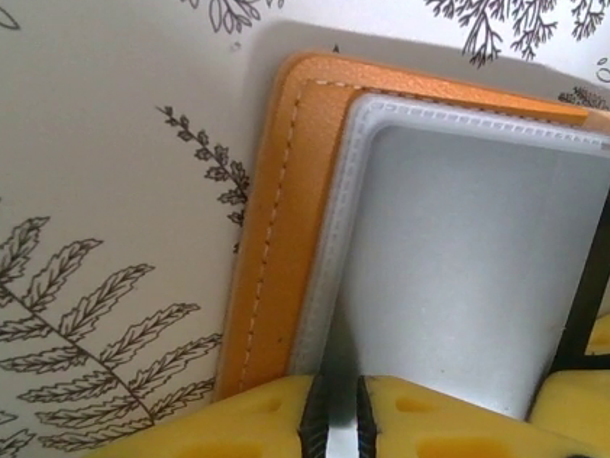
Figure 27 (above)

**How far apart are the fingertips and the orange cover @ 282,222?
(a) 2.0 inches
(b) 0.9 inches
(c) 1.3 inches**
c

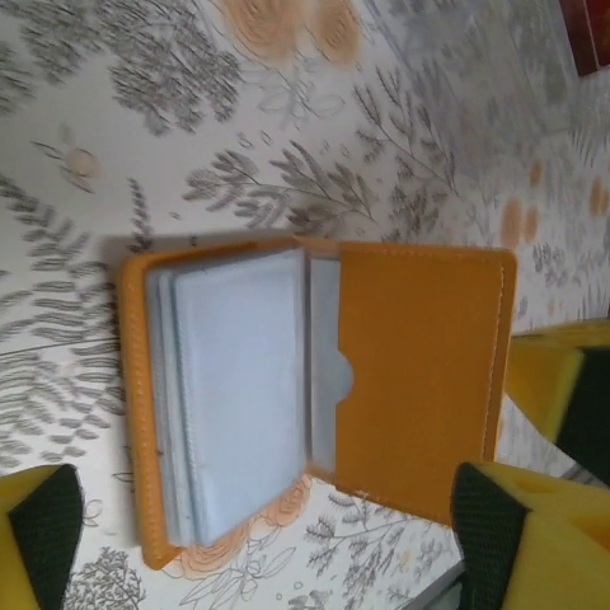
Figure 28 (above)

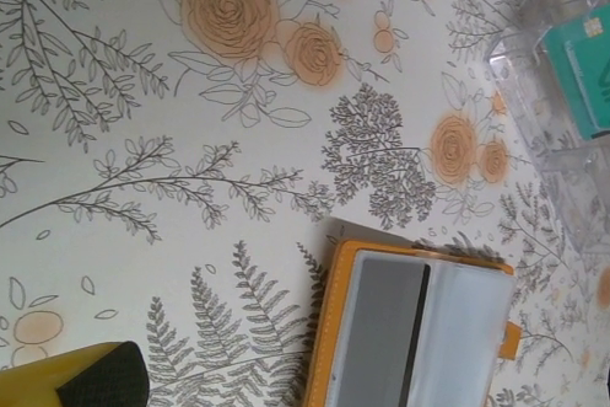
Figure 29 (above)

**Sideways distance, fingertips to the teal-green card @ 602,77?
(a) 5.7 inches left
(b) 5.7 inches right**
b

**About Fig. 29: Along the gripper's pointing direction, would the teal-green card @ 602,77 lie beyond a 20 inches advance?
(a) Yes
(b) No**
b

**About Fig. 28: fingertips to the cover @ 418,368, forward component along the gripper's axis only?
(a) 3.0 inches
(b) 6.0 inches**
a

